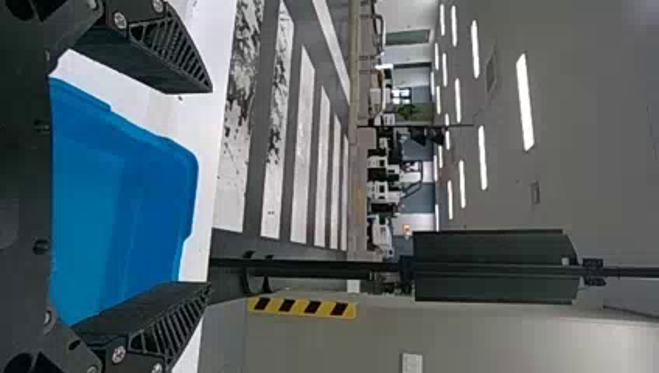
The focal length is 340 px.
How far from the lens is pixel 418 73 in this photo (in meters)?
9.746

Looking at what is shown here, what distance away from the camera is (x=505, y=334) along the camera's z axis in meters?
2.062

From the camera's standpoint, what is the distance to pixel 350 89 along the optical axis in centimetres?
711.2

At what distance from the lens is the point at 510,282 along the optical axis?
4.974 ft

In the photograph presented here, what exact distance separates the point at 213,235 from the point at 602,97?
311.6 centimetres

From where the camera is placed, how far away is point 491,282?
5.034 ft

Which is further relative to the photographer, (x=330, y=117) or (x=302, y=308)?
(x=330, y=117)

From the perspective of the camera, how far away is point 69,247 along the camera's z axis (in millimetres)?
376

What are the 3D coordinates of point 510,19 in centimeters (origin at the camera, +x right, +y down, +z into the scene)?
(261.9, -247.1, 498.8)

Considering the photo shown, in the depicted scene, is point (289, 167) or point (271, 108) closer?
point (271, 108)

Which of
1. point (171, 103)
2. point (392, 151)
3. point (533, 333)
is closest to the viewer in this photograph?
point (171, 103)

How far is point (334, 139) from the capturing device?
5.550m

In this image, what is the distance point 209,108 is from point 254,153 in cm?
194.2

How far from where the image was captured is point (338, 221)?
5668 mm

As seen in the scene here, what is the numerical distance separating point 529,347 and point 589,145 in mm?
1873

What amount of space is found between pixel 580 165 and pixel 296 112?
2743 millimetres

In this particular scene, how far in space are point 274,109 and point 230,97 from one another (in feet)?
2.478

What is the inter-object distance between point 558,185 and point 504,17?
126.89 inches

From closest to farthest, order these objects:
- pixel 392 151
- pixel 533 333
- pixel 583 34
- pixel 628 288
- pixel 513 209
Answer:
1. pixel 533 333
2. pixel 628 288
3. pixel 583 34
4. pixel 513 209
5. pixel 392 151

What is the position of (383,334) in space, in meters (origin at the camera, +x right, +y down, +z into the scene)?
(0.314, 0.975, 2.186)

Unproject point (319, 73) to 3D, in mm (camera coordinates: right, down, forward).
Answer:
(-208, -1507, 4565)

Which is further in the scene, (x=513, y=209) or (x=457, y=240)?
(x=513, y=209)

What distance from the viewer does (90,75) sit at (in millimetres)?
409
